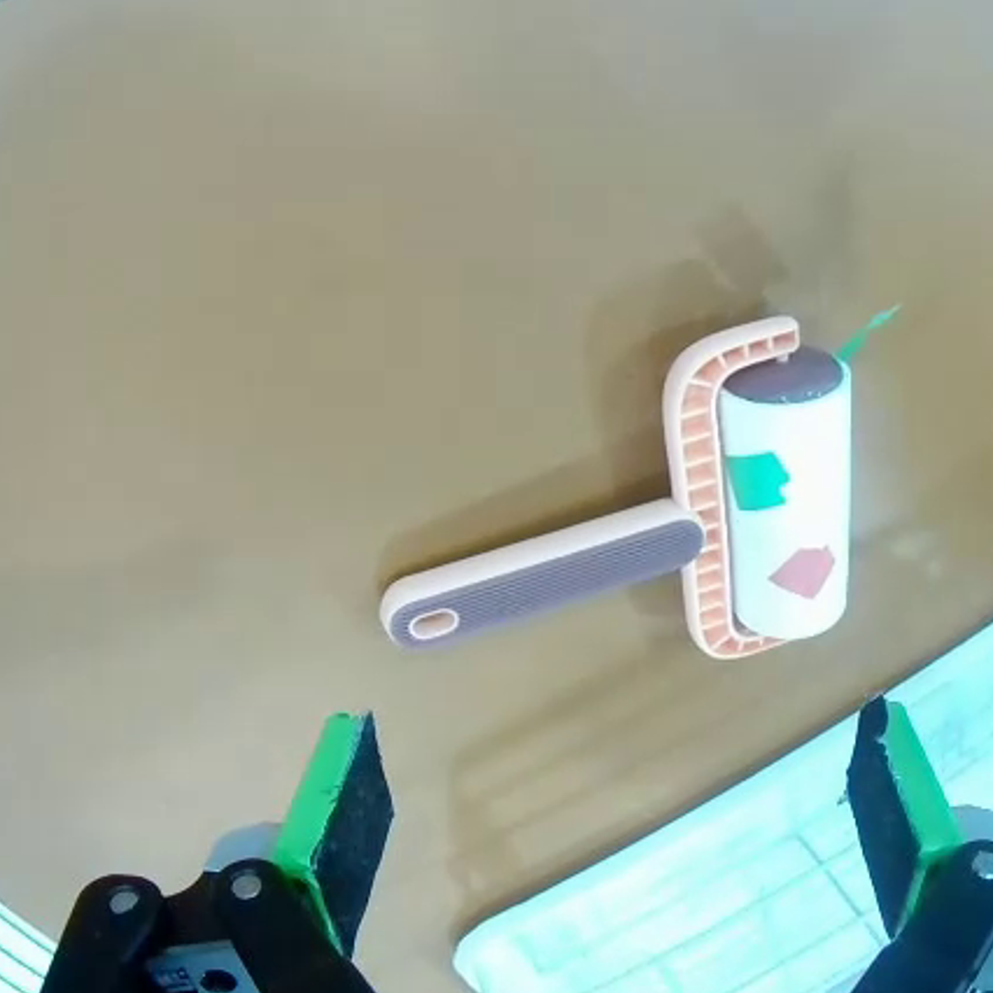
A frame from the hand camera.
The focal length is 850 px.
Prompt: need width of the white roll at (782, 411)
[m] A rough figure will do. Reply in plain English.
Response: Measured across, the white roll at (782, 411) comes to 0.04 metres.

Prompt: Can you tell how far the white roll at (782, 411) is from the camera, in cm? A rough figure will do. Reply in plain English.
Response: In camera coordinates, the white roll at (782, 411) has a depth of 26 centimetres.

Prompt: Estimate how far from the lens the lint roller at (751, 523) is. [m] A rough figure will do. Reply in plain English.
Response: The z-distance from the camera to the lint roller at (751, 523) is 0.29 metres.

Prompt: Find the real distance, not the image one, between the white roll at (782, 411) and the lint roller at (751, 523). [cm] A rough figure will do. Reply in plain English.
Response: The straight-line distance between the white roll at (782, 411) and the lint roller at (751, 523) is 5 centimetres.

